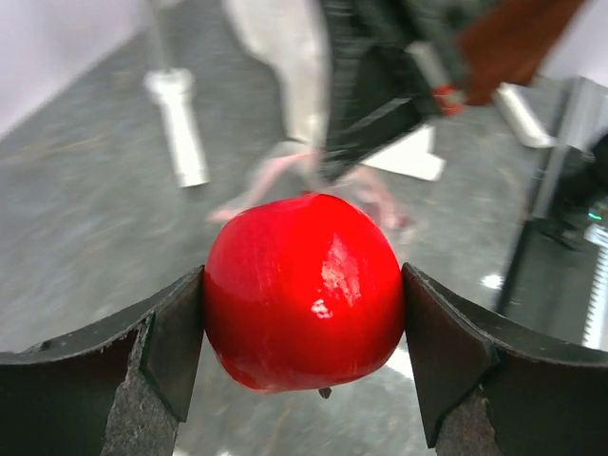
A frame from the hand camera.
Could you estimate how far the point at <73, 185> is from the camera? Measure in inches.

roughly 19.5 in

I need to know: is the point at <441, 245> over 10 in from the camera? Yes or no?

yes

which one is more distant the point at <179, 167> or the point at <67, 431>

the point at <179, 167>

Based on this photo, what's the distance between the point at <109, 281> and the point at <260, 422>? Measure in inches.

roughly 9.7 in

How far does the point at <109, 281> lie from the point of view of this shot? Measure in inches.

roughly 17.8 in

